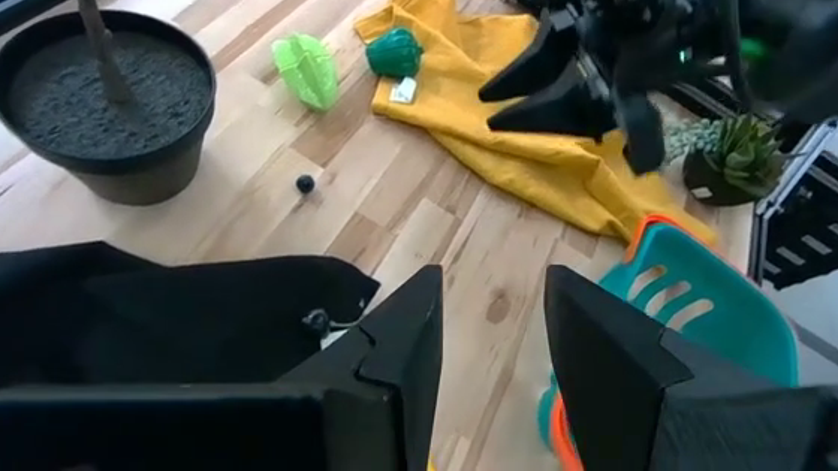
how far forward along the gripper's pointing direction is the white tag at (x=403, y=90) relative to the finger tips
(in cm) Approx. 40.1 cm.
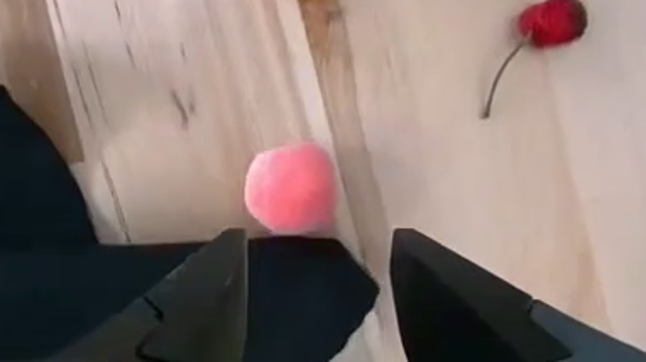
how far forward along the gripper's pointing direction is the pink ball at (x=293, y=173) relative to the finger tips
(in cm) Approx. 7.6 cm.
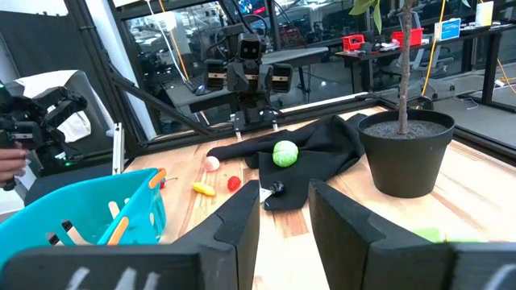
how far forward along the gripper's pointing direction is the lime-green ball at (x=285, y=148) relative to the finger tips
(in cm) Approx. 37.6 cm.
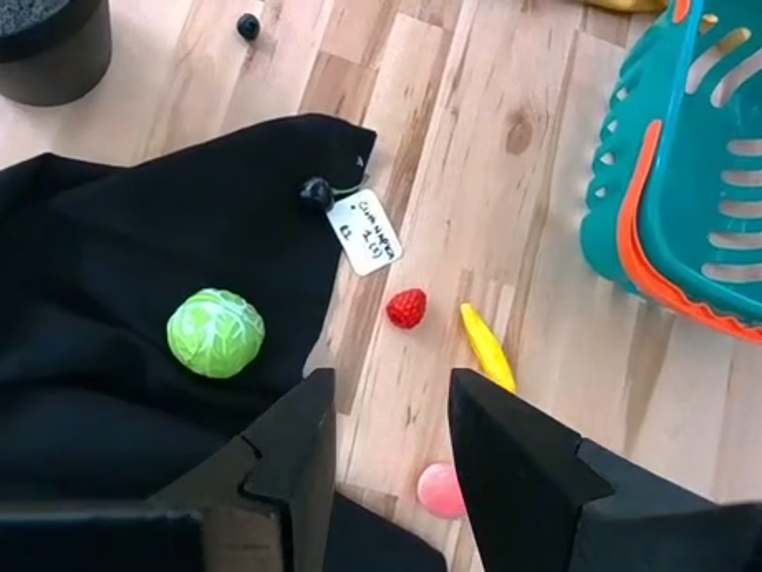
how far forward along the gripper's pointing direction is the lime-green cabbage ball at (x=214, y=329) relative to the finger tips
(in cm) Approx. 16.6 cm.
